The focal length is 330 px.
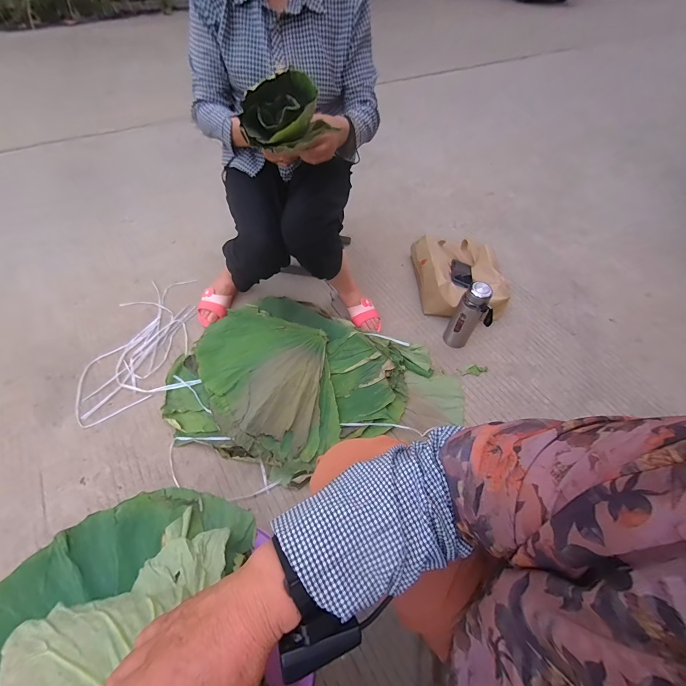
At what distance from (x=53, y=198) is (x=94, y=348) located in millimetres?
1143

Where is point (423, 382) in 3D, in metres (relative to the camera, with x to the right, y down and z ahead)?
(0.251, 0.123, 1.020)

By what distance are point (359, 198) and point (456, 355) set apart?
102.1 centimetres

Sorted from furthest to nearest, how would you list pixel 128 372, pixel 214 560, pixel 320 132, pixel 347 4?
pixel 128 372 > pixel 347 4 > pixel 320 132 > pixel 214 560

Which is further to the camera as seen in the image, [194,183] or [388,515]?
[194,183]

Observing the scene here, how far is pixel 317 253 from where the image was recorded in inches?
34.88

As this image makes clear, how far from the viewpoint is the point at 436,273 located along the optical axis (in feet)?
3.787

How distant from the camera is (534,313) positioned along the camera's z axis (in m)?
1.243

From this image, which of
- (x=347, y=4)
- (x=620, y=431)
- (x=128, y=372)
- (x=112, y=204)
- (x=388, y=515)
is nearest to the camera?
(x=620, y=431)

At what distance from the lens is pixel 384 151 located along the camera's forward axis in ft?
6.668

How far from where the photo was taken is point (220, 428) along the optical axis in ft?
2.718

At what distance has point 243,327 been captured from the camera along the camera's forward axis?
103.0cm

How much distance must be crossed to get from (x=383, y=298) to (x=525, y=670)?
1.094 m

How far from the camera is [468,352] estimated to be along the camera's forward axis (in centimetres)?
111.4

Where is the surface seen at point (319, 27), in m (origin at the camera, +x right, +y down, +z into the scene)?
(-0.059, -0.779, 0.804)

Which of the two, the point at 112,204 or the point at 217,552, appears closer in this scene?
the point at 217,552

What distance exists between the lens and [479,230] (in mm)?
1608

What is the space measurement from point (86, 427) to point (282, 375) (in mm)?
574

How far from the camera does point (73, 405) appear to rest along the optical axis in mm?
952

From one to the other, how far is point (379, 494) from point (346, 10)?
1.071 m

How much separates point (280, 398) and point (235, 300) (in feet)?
1.634

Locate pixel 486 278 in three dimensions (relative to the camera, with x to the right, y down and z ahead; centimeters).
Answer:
(55.3, -25.0, 125.7)

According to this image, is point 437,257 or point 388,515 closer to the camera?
point 388,515
